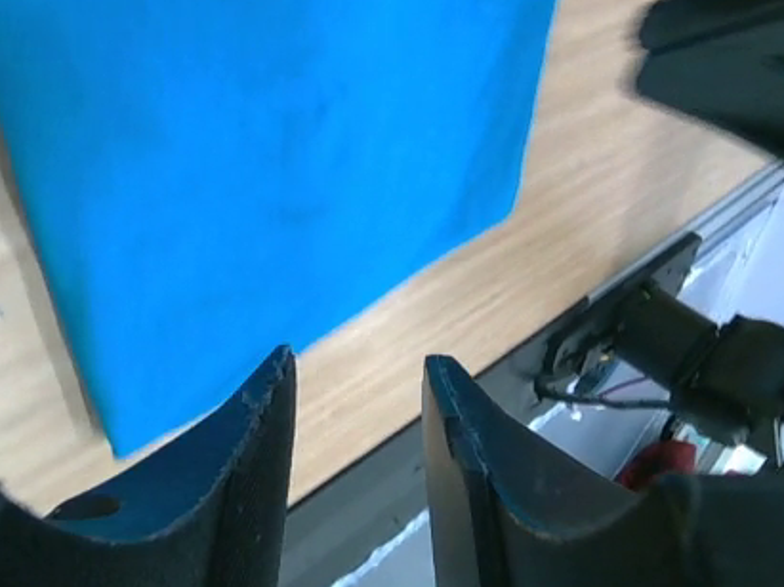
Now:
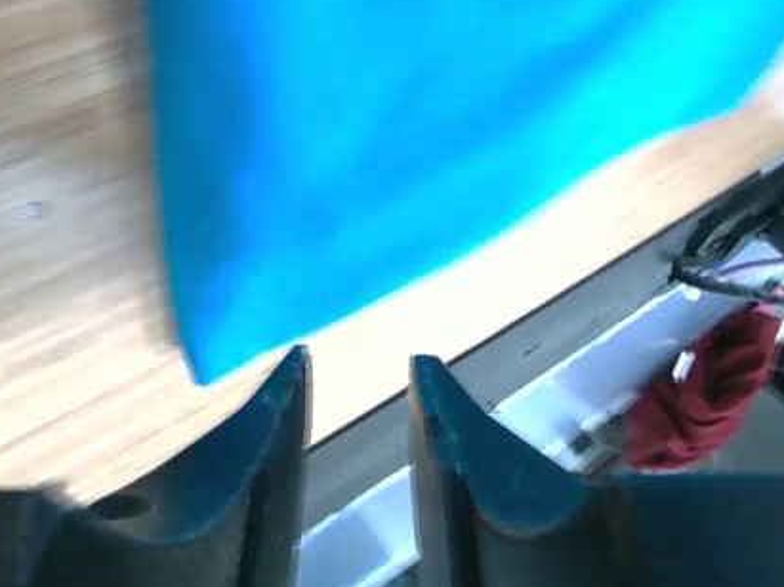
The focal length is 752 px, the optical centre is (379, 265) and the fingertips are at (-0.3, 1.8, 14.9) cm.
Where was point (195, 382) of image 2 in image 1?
[117, 456]
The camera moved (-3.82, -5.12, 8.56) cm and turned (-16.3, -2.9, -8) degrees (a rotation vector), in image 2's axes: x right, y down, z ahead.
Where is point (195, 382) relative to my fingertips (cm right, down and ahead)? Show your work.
Match in image 1: (117, 456)
Lens distortion: small
Without the rotation = (117, 456) rotated by (16.3, 2.9, 8) degrees = (156, 204)
Parallax in y = 204 − 382 = -178 px
Pixels from centre = 204 − 265 = -61 px
Depth = (focal length × move down − pixels from centre × move ahead) / parallax = (752 × (-5.12) − (-61) × 8.56) / (-178) = (-3850.24 − (-522.16)) / (-178) = -3328.08 / (-178) = 18.7 cm
Right of the camera = (x − centre x) × depth / focal length = (195 − 379) × 18.7 / 752 = -4.6 cm
Down from the camera = (y − centre y) × depth / focal length = (382 − 265) × 18.7 / 752 = 2.9 cm
Offset = (right, down, depth) − fingertips = (-4.6, 2.9, 18.7) − (-0.3, 1.8, 14.9) = (-4.3, 1.1, 3.8) cm
Between the fingers? no
